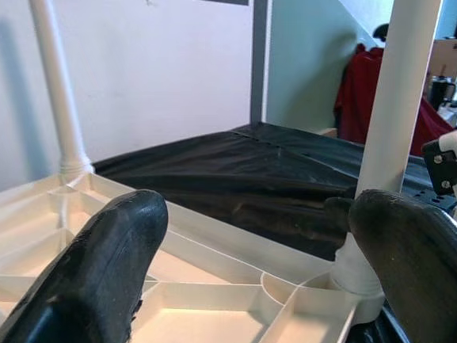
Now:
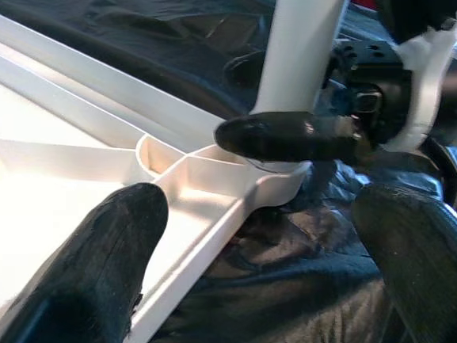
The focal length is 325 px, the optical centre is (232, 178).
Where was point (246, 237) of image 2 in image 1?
out of view
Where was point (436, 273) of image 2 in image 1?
on the gripper
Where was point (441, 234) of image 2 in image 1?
on the gripper
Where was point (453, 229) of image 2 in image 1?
on the gripper
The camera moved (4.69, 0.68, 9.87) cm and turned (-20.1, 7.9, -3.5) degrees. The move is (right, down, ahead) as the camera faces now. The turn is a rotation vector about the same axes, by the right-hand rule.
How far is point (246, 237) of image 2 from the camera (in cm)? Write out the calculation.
Match in image 1: out of view, so can't triangulate
Depth by eye: about 20.4 cm
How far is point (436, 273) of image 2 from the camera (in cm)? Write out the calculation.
Match in image 1: it moves with the camera, so can't triangulate
Depth by eye: about 6.6 cm
